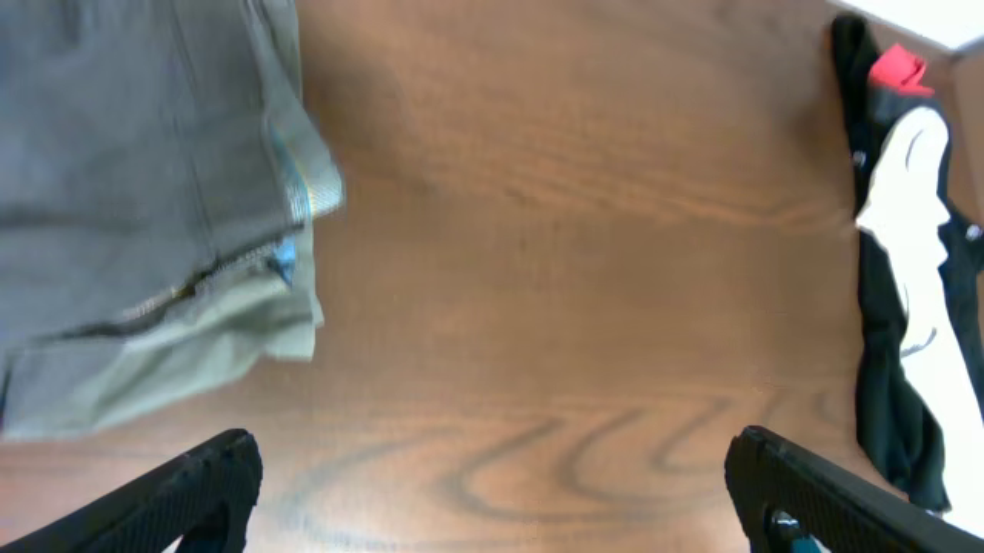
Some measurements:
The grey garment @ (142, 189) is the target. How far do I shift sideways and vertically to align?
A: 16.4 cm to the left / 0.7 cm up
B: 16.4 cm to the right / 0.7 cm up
A
